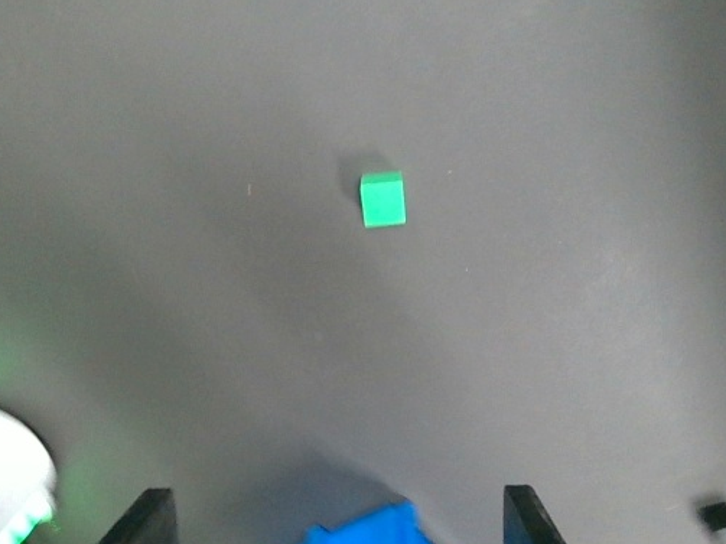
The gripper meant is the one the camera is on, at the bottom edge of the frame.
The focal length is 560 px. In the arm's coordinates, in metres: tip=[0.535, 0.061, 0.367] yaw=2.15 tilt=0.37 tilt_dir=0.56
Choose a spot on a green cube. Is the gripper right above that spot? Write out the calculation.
Green cube: pixel (384, 199)
Where the gripper would land: (365, 200)
Offset right in the picture: about 0.017 m
Offset up in the picture: about 0.000 m
Picture right, in the arm's axes = (cos(yaw), sin(yaw)) = (cos(2.15), sin(2.15)) = (-0.547, 0.837)
Picture up, in the arm's axes = (-sin(yaw), cos(yaw)) = (-0.837, -0.547)
Move = offset right * picture right + offset up * picture up = 0.017 * (-0.547, 0.837) + 0.000 * (-0.837, -0.547) = (-0.009, 0.014) m
Goal = tip + move = (0.535, 0.061) + (-0.009, 0.014) = (0.526, 0.075) m
Length of the move = sqrt((-0.009)^2 + 0.014^2) = 0.017 m
Lined up (within 0.02 m)? 0.017 < 0.02, so yes
